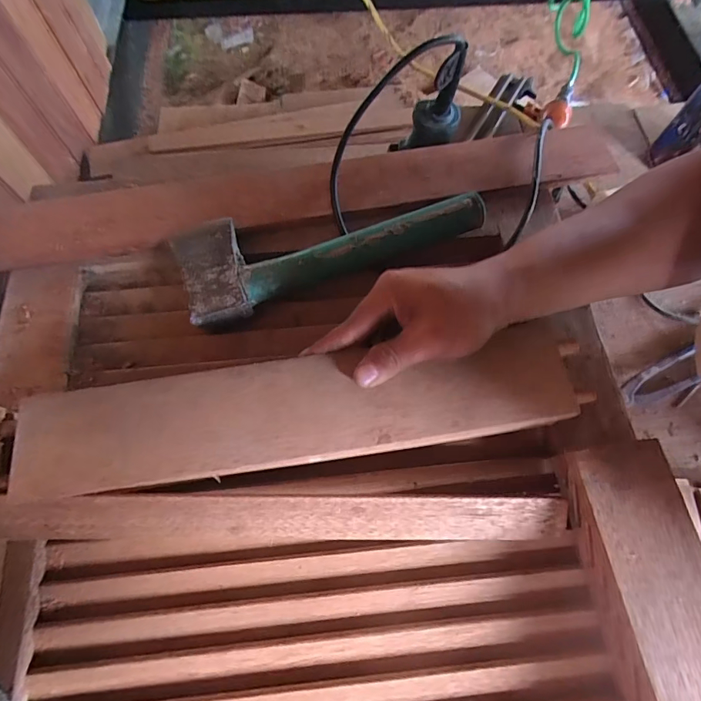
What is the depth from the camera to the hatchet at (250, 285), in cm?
37.3
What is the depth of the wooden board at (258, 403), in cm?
29.5
